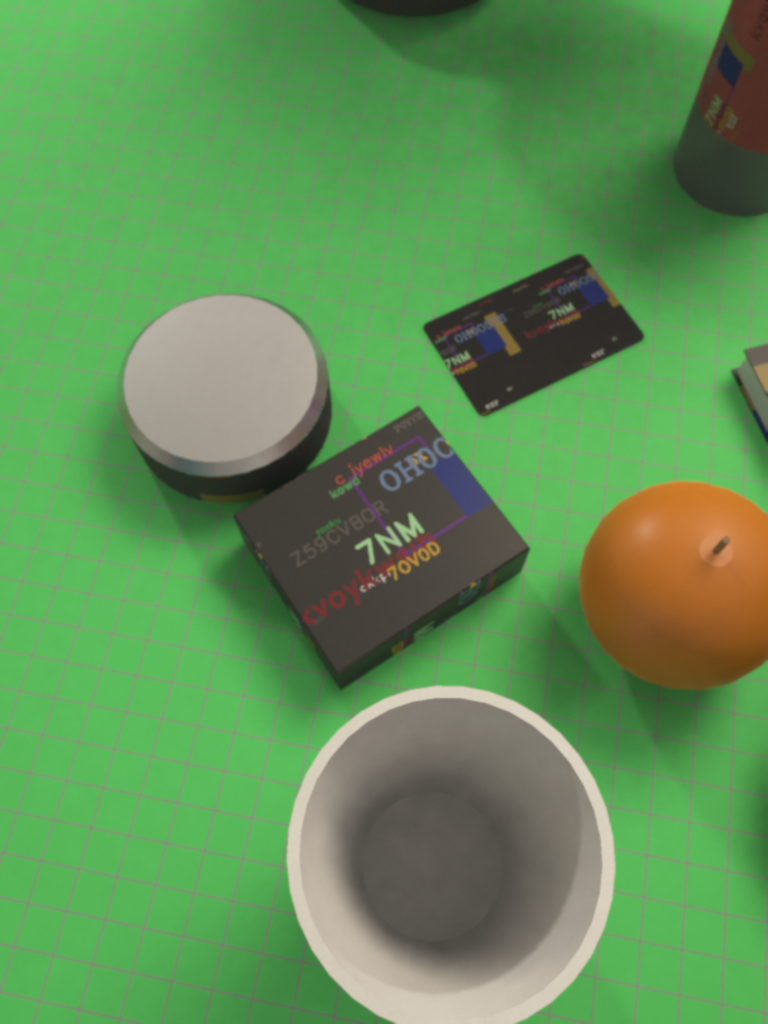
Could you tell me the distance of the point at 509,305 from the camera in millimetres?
417

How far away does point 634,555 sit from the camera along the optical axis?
30.5 centimetres

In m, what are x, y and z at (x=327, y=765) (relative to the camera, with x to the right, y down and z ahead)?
(-0.014, 0.064, 0.229)

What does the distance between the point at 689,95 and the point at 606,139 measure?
5.4 cm

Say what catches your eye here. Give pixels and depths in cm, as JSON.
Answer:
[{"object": "cup", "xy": [450, 859], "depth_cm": 32.2}, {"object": "box", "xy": [381, 545], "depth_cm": 34.2}]

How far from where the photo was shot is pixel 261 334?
371 mm

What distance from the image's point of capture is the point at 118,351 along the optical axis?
410 millimetres

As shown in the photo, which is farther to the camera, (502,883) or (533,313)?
(533,313)

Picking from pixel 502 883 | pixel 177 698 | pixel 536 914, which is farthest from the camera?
pixel 177 698

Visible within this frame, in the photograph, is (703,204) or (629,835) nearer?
(629,835)

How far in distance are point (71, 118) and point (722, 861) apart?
0.450 meters

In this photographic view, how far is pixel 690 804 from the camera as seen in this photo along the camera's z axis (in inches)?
13.10

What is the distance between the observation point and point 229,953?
0.315 meters

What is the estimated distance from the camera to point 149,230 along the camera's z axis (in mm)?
436

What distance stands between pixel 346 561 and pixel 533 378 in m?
0.127

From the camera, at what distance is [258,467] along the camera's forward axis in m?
0.352

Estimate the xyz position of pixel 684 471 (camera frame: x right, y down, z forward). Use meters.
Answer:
(0.126, -0.017, 0.385)

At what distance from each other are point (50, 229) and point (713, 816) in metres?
0.386
